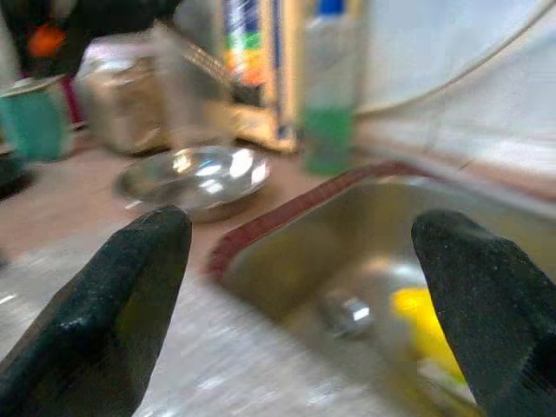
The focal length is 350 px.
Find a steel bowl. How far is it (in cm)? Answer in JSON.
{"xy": [207, 180], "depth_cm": 41.3}
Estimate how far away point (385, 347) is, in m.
0.38
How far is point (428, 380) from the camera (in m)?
0.35
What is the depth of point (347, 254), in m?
0.46
